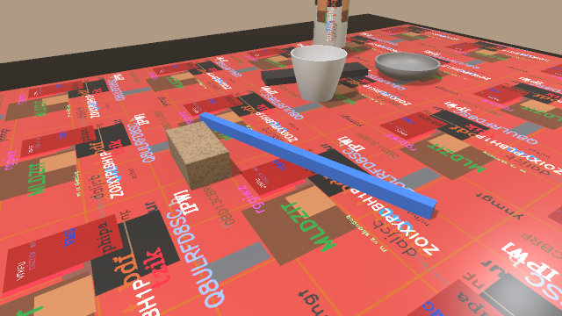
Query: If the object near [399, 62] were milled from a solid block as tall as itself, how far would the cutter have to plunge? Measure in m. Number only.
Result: 0.020
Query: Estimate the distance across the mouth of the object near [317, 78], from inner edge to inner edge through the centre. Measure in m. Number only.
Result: 0.064
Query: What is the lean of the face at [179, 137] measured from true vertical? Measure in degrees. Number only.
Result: 90
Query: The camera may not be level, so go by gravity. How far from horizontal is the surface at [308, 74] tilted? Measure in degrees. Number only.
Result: 78
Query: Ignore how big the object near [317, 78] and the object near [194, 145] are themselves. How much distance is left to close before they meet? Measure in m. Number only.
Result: 0.136
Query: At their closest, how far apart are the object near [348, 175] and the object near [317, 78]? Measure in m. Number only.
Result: 0.105
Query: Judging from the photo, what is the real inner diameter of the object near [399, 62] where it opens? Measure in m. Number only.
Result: 0.081
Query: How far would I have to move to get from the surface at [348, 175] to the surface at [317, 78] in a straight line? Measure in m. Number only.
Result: 0.157
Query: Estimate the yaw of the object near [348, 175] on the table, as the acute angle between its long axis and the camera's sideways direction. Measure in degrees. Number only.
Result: 38
